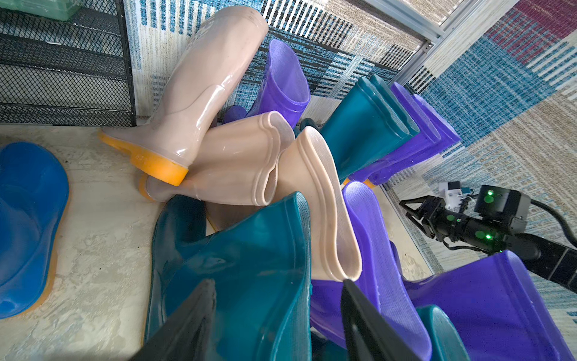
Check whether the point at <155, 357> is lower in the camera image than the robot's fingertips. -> yes
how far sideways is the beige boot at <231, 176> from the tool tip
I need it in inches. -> 2.5 to the left
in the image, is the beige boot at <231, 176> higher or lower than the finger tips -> higher
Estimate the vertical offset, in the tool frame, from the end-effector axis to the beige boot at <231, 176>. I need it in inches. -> 1.4 down
